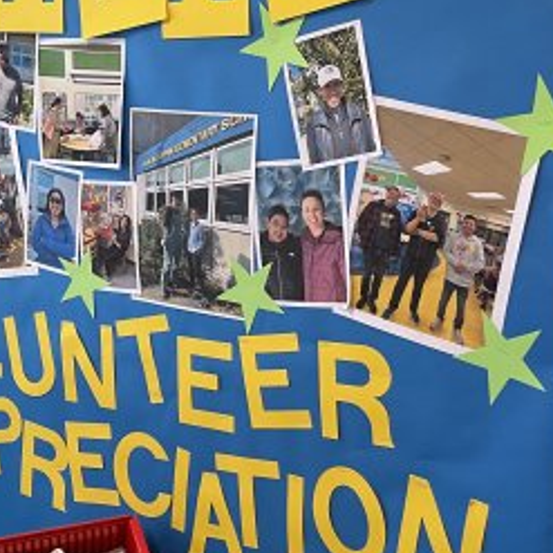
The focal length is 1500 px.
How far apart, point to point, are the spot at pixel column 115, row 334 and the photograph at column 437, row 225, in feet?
Approximately 1.8 ft.

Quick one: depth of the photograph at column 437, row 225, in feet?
Depth: 6.3 ft.

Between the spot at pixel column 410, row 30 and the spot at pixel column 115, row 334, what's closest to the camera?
Going with the spot at pixel column 410, row 30.

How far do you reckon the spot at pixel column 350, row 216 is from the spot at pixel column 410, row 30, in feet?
Close to 0.8 ft.

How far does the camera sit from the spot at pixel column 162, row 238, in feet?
7.0 ft.

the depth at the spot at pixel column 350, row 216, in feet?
The depth is 6.5 ft.

